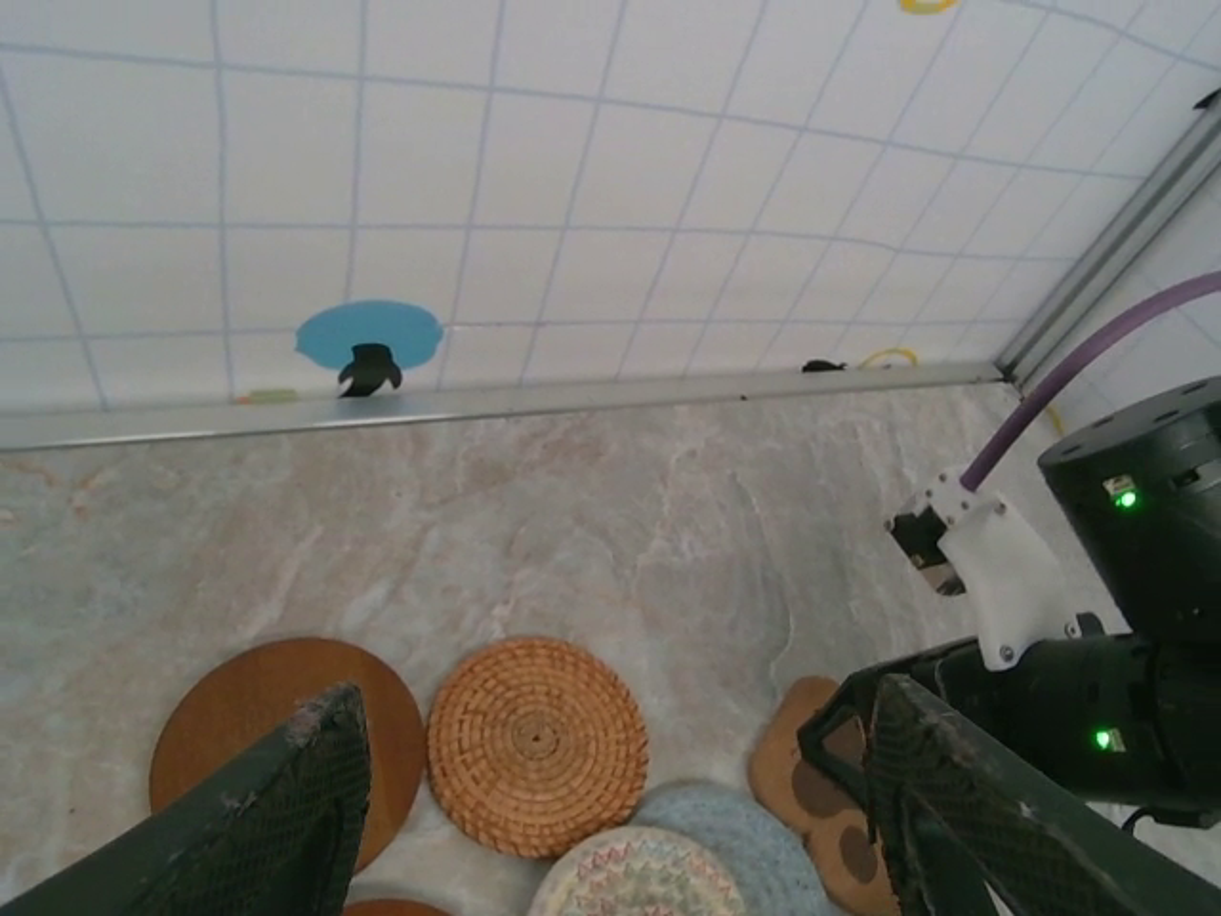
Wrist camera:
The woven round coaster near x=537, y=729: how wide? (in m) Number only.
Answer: 0.104
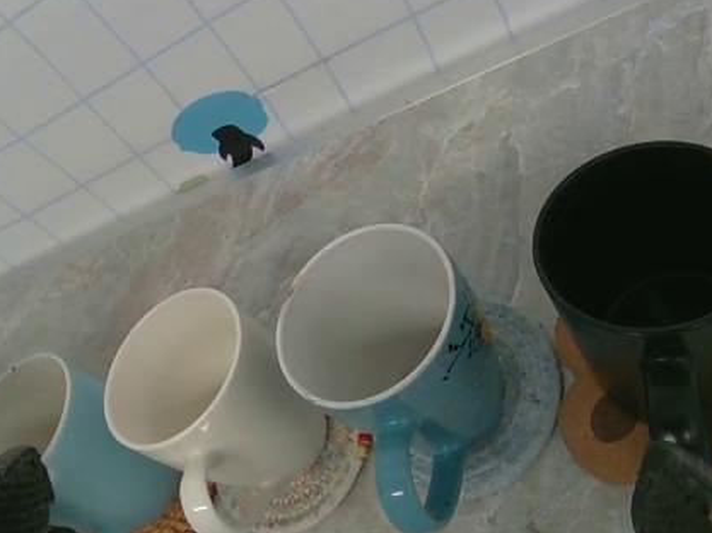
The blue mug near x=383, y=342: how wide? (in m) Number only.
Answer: 0.068
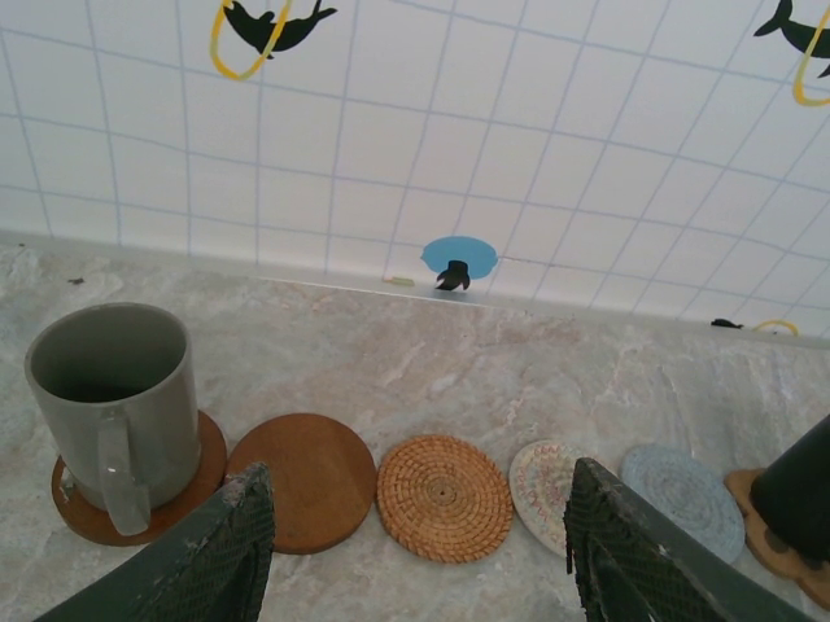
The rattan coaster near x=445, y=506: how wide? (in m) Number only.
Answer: 0.104
